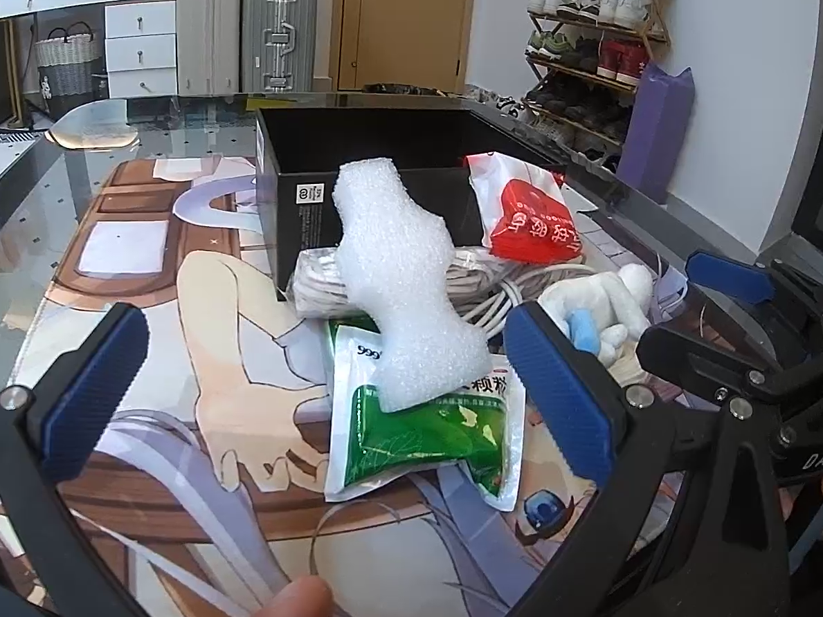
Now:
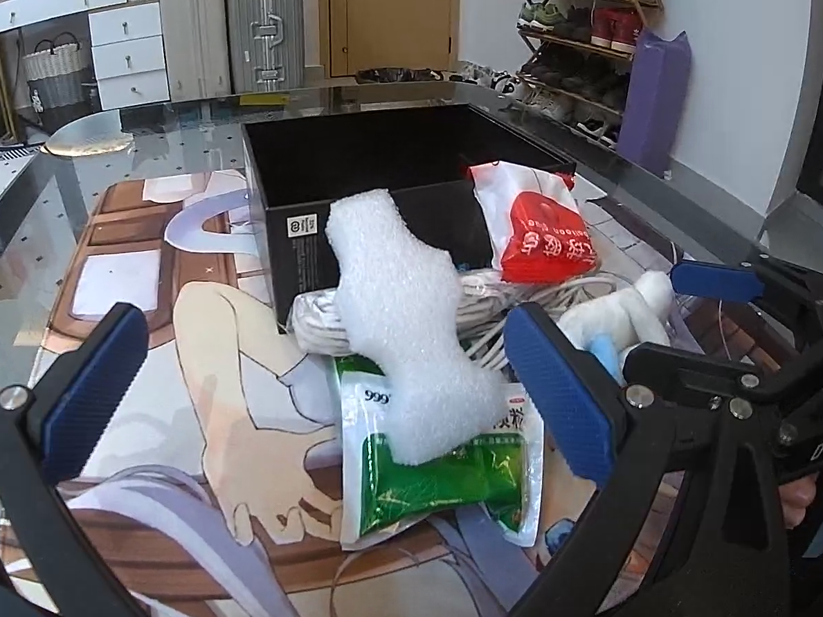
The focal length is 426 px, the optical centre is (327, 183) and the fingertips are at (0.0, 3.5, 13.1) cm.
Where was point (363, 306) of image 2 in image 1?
[362, 255]
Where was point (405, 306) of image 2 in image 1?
[401, 259]
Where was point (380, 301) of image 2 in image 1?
[378, 252]
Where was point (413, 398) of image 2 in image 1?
[403, 343]
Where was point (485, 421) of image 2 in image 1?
[470, 373]
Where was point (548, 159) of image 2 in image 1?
[541, 160]
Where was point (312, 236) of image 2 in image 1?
[318, 204]
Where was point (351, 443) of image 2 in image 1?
[342, 394]
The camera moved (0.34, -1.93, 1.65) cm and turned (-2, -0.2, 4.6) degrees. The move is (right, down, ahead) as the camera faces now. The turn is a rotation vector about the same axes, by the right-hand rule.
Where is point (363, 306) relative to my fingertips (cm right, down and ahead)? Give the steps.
Same point in image 1: (362, 255)
Lens distortion: small
With the camera's turn undone = (362, 255) rotated by (2, 0.2, -4.6) degrees = (368, 237)
Parallax in y = 237 - 306 = -69 px
Pixels from centre = 237 - 183 = 54 px
Depth = (focal length * move down - pixels from centre * move ahead) / parallax = (426 * (-1.93) - 54 * 1.65) / (-69) = (-822.18 - 89.1) / (-69) = -911.28 / (-69) = 13.2 cm
Right of the camera = (x - centre x) * depth / focal length = (363 - 327) * 13.2 / 426 = 1.1 cm
Down from the camera = (y - centre y) * depth / focal length = (306 - 183) * 13.2 / 426 = 3.8 cm
Offset = (right, down, depth) - fingertips = (1.1, 3.8, 13.2) - (0.0, 3.5, 13.1) = (1.1, 0.3, 0.1) cm
Would closing now pinch that exact spot? yes
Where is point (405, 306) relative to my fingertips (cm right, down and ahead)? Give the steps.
Same point in image 1: (401, 259)
Lens distortion: small
With the camera's turn undone = (401, 259) rotated by (2, 0.2, -4.6) degrees = (407, 238)
Parallax in y = 238 - 306 = -68 px
Pixels from centre = 238 - 183 = 55 px
Depth = (focal length * move down - pixels from centre * move ahead) / parallax = (426 * (-1.93) - 55 * 1.65) / (-68) = (-822.18 - 90.75) / (-68) = -912.93 / (-68) = 13.4 cm
Right of the camera: about 2.6 cm
Down from the camera: about 4.0 cm
Offset = (right, down, depth) - fingertips = (2.6, 4.0, 13.4) - (0.0, 3.5, 13.1) = (2.6, 0.5, 0.3) cm
Would closing now pinch that exact spot? maybe
